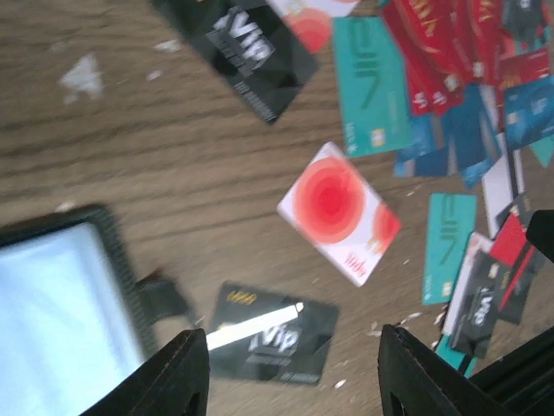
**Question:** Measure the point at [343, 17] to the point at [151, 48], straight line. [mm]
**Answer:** 120mm

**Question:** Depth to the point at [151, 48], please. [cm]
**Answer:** 18.6cm

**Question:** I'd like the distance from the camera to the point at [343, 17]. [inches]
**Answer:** 9.2in

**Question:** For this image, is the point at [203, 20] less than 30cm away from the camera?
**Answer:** yes

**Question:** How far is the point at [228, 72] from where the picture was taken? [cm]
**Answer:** 20.4cm

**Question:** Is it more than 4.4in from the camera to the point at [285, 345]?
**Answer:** yes

